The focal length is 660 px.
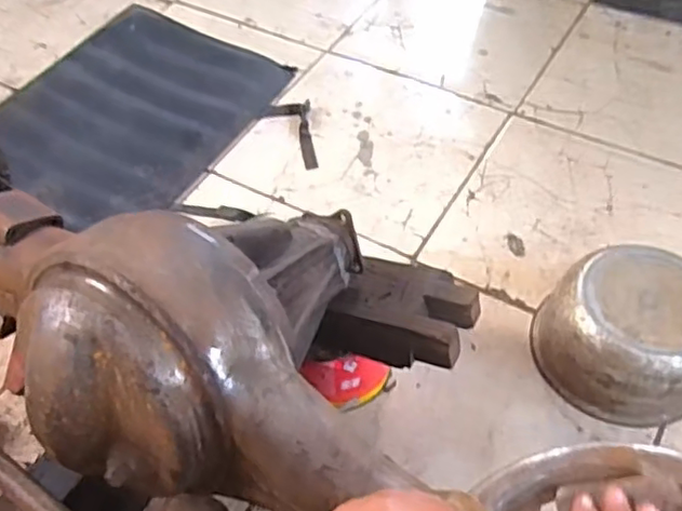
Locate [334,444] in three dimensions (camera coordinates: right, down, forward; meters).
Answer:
(-0.005, 0.144, 0.490)

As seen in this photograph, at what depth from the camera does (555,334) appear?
880 millimetres

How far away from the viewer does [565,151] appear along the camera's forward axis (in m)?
1.185

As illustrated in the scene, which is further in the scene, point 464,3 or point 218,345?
point 464,3

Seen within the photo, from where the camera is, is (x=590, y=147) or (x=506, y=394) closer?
(x=506, y=394)

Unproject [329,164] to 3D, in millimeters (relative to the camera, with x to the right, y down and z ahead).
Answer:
(-23, -157, 1177)

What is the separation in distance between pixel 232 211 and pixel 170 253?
59.5 centimetres

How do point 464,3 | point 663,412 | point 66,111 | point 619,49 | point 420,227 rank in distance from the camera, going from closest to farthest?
point 663,412 → point 420,227 → point 66,111 → point 619,49 → point 464,3

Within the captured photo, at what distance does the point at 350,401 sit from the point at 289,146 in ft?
1.731

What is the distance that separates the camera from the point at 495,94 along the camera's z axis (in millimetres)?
1287

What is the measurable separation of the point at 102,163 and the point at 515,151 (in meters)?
0.719

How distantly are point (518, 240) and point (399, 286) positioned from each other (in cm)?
38.1

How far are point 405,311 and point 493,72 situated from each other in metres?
0.762

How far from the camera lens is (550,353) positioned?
893 millimetres

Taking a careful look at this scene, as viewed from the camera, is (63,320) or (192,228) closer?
(63,320)

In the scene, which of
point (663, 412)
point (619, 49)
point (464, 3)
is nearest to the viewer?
point (663, 412)

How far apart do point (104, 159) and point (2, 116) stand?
235mm

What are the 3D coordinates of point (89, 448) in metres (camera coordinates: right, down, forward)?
(-0.214, 0.164, 0.538)

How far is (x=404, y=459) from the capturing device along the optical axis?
840mm

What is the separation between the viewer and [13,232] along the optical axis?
1.988 ft

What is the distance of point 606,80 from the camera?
1.298 meters

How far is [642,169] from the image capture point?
1153 millimetres

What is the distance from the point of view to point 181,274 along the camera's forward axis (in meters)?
0.498
